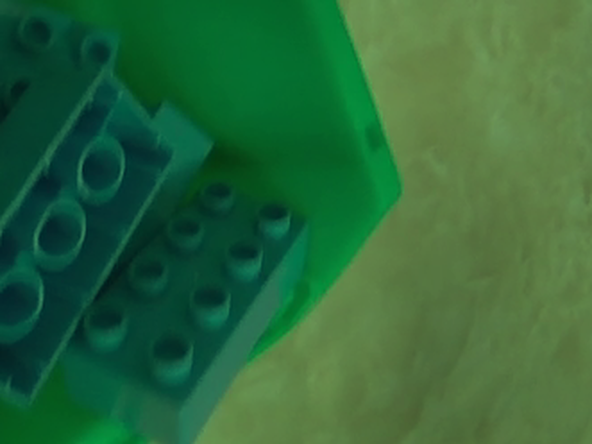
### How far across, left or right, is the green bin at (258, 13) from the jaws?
0.1 inches to the left

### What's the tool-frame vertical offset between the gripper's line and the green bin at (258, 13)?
1.0 inches up

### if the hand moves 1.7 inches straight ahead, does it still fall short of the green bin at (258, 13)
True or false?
true

